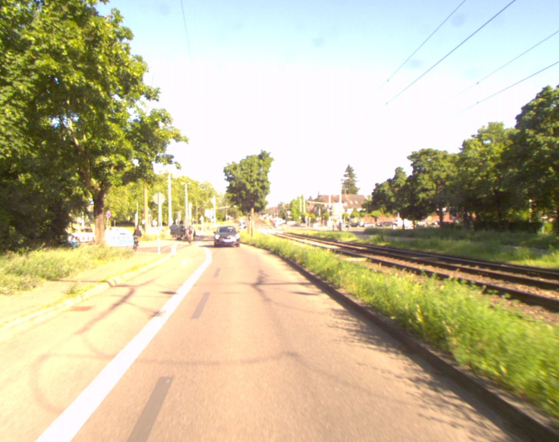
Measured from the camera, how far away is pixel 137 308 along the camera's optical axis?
906 centimetres

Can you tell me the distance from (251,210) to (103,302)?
4484 cm

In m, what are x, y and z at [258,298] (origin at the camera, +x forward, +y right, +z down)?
(10.31, -0.56, 1.82)

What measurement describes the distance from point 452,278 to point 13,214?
18.5 m

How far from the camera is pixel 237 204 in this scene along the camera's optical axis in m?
53.1

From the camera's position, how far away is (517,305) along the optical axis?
9.73 meters

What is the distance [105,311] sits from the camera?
8759 mm

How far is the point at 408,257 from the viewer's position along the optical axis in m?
23.7

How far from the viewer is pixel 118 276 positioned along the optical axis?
44.5 ft

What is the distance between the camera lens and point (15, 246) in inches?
785

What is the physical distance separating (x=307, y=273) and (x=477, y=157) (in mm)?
37876

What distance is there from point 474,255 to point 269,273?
32.2 feet

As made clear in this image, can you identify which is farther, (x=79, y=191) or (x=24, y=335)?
(x=79, y=191)

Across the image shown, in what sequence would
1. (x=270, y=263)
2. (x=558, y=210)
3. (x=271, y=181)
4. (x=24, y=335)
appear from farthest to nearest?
(x=558, y=210) > (x=271, y=181) > (x=270, y=263) > (x=24, y=335)

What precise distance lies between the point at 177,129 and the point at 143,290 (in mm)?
12857

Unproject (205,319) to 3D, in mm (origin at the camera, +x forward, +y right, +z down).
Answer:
(7843, -1387, 1780)

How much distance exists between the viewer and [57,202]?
26.3 metres

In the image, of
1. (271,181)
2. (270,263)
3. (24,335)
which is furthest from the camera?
(271,181)

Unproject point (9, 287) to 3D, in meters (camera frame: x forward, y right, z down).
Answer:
(9.49, -6.25, 1.52)

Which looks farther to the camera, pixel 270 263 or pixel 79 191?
pixel 79 191

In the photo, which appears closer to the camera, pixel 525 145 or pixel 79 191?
pixel 79 191

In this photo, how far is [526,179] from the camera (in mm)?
38074

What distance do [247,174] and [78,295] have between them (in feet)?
114
